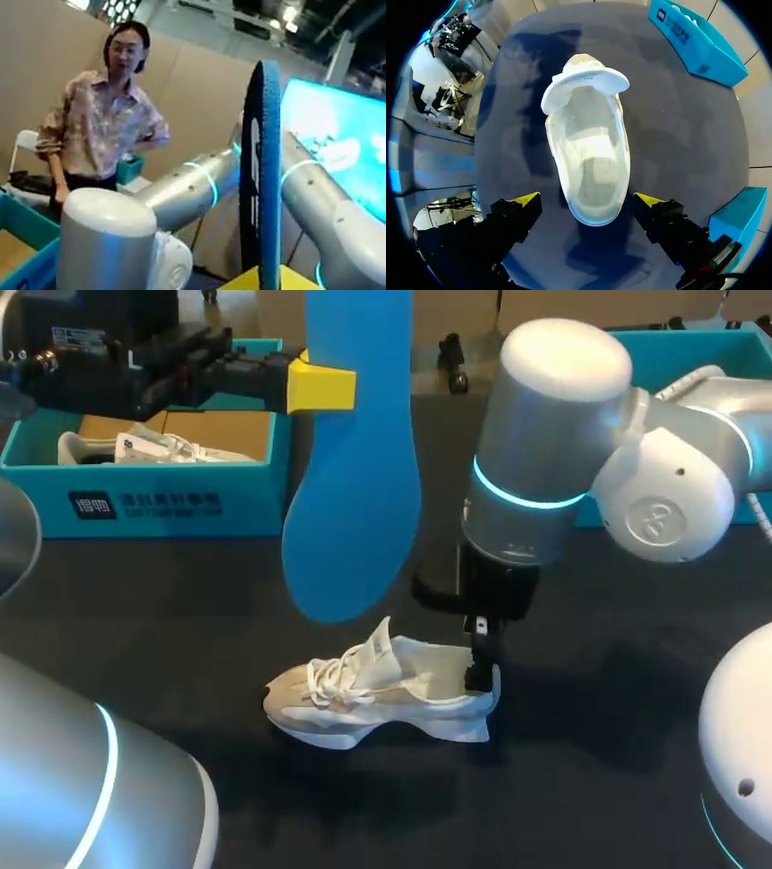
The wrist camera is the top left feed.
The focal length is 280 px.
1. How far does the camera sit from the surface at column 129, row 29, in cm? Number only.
114
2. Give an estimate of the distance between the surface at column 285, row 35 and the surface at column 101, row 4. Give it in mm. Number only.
5394
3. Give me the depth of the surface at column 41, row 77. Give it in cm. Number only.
230
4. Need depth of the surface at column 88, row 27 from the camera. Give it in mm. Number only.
2561
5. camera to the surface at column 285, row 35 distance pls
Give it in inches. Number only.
292
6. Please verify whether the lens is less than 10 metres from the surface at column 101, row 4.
Yes
